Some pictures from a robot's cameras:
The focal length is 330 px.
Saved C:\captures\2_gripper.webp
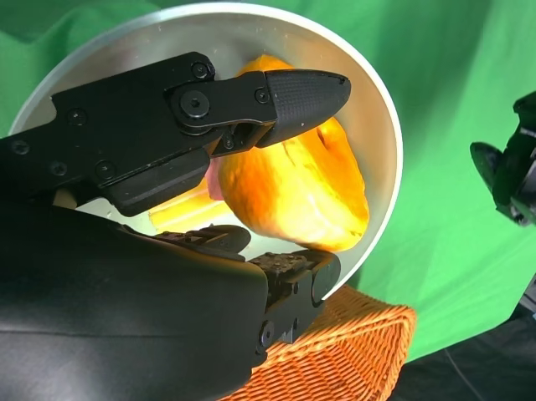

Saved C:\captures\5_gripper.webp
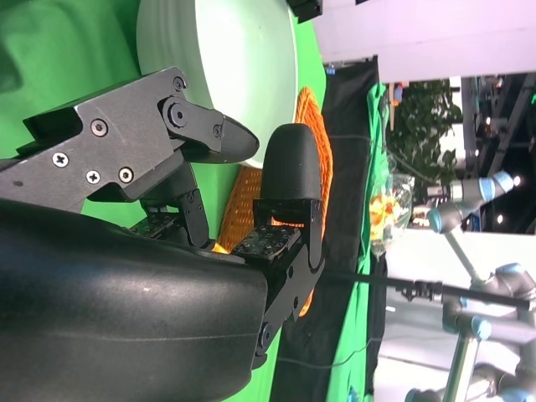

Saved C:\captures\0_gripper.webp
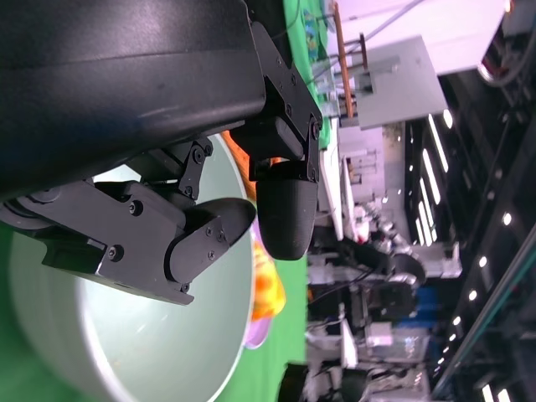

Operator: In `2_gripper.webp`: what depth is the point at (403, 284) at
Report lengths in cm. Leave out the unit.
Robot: 41.9
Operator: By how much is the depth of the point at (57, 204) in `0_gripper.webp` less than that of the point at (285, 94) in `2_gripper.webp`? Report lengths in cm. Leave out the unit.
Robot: 2.7
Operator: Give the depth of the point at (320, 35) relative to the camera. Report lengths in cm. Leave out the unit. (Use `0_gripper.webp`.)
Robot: 115.1
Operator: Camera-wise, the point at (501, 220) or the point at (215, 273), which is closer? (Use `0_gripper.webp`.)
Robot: point at (215, 273)
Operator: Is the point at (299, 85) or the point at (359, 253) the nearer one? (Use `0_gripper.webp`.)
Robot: point at (299, 85)
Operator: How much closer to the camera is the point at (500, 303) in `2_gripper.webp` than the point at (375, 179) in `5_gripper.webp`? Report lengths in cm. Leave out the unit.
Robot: 52.3
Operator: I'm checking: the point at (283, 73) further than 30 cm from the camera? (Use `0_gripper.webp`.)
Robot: no
